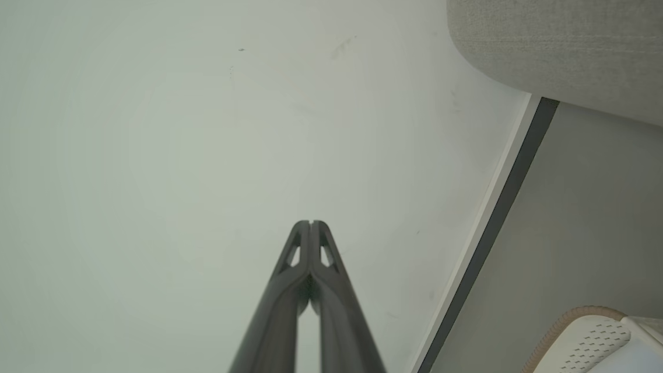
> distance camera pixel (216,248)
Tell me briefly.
About 62.1 cm from the camera.
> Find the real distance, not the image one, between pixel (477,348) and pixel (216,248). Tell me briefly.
About 70.0 cm, straight-line.
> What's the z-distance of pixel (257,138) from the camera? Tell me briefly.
Depth: 53.4 cm.
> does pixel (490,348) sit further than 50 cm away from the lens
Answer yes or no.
Yes.
